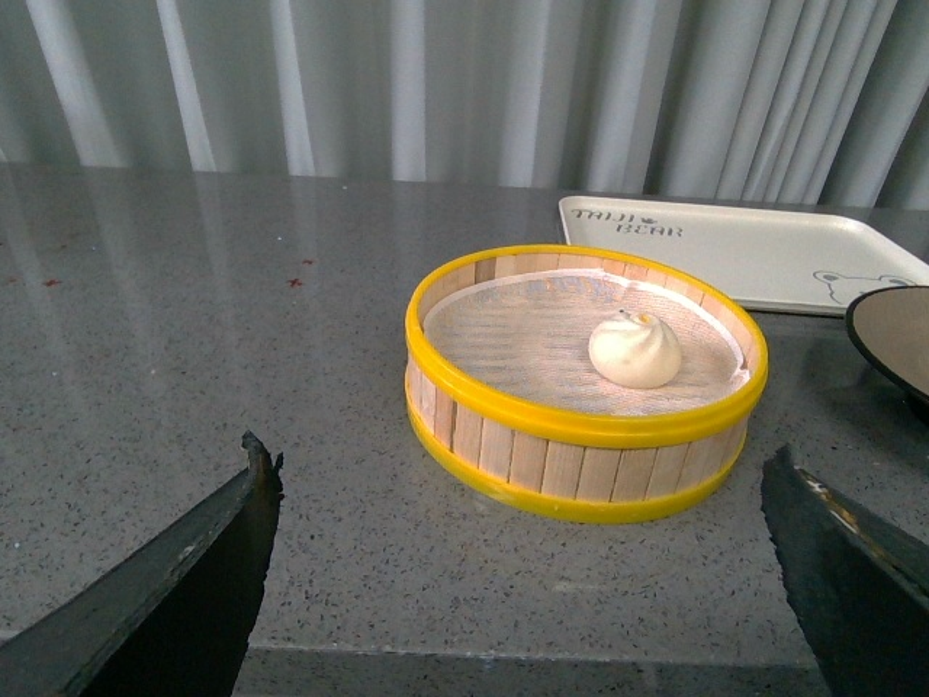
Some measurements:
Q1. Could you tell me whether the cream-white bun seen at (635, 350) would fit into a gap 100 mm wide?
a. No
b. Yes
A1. b

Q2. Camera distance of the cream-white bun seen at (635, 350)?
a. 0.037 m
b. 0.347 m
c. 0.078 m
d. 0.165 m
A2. b

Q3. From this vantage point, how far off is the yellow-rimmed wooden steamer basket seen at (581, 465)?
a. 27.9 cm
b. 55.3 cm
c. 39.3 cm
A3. a

